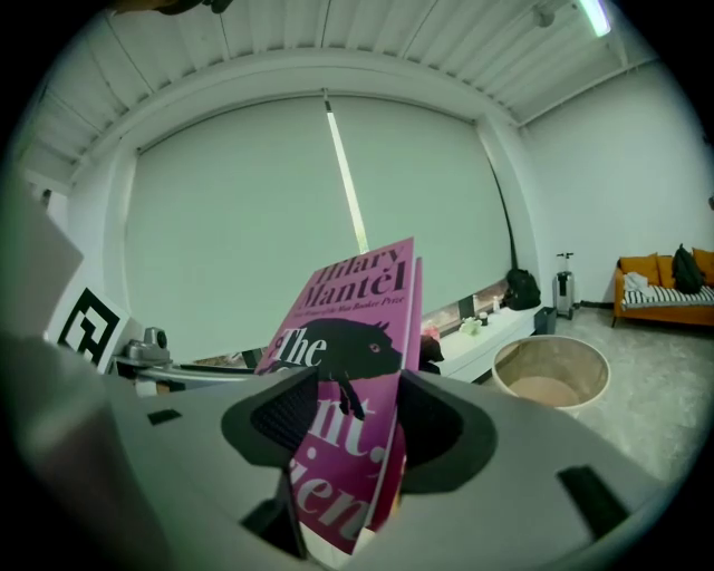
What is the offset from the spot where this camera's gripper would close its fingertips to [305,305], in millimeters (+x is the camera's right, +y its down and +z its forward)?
(-45, -36, 52)

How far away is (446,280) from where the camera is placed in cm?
114.6

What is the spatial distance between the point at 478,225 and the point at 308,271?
1.451 metres

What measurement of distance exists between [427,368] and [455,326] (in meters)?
0.591

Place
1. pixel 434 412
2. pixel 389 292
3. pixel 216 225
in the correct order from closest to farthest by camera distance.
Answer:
pixel 434 412, pixel 389 292, pixel 216 225

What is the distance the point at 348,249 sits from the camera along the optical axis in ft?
3.145

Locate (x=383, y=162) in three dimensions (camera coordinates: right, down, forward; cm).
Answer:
(17.4, -86.9, 99.8)

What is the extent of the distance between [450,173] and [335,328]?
1638 mm

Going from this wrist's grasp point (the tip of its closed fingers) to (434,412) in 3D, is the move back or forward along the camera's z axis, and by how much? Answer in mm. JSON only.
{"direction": "back", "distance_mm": 41}

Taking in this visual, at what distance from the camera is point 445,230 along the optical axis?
1.137 meters

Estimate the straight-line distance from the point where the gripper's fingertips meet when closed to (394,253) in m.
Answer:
0.099

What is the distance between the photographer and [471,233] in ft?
4.006

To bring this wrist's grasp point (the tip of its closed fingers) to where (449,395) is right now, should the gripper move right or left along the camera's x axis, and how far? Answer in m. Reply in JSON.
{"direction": "right", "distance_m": 0.050}

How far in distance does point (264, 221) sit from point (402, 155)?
1.062 m

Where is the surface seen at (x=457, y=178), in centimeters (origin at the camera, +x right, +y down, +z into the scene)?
(86.5, -94.2, 117.8)

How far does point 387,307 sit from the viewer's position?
118 mm

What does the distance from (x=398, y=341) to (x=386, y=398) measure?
35mm

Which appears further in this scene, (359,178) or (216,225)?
(359,178)

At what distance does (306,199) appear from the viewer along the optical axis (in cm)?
89.2

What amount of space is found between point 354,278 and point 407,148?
143.9 cm

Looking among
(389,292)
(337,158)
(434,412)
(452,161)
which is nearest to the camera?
(434,412)

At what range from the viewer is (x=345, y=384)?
0.099 metres

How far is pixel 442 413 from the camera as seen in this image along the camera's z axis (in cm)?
6.2

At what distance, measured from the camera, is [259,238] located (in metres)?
0.837

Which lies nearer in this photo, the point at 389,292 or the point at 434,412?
the point at 434,412

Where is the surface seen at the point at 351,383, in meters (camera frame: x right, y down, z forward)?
(-0.004, 0.061, 0.098)
